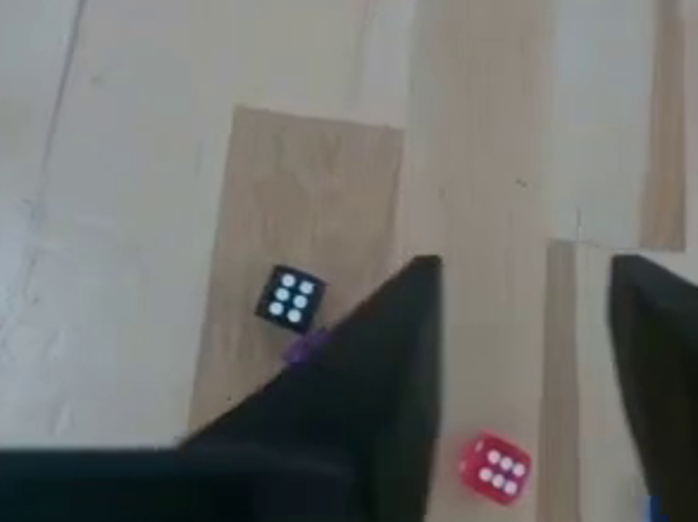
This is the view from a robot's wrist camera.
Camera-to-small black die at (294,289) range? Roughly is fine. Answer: I'd say 19 cm.
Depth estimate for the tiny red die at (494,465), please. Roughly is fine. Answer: 19 cm.
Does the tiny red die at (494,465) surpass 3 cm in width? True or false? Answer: false
